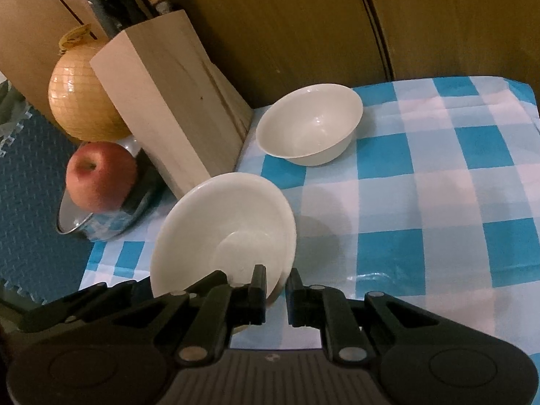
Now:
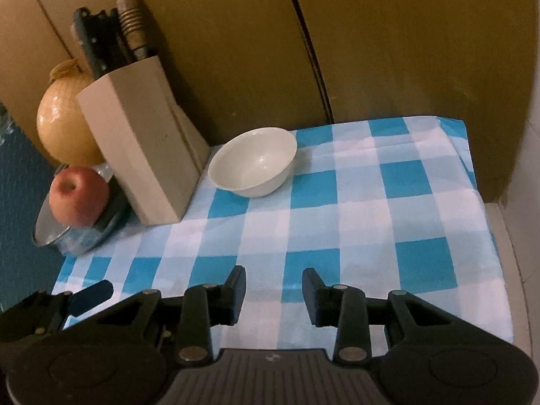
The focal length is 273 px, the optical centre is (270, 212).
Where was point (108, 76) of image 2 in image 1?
[124, 33]
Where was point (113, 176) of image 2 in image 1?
[141, 150]
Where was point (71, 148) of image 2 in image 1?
[90, 122]
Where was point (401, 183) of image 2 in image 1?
[481, 151]
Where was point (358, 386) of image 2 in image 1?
on the gripper
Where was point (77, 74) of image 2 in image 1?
[91, 41]
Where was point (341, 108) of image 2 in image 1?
[401, 63]
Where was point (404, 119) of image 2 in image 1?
[470, 79]
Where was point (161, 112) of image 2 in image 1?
[194, 71]
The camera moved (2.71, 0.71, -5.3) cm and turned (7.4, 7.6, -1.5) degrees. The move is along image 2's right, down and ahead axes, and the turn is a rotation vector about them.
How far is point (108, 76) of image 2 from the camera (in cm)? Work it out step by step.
Same point in image 1: (124, 33)
Lens distortion: too large to triangulate
Depth ≈ 24.0 cm
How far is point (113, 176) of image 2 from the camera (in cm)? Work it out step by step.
Same point in image 1: (141, 150)
Lens distortion: too large to triangulate
Depth ≈ 34.3 cm
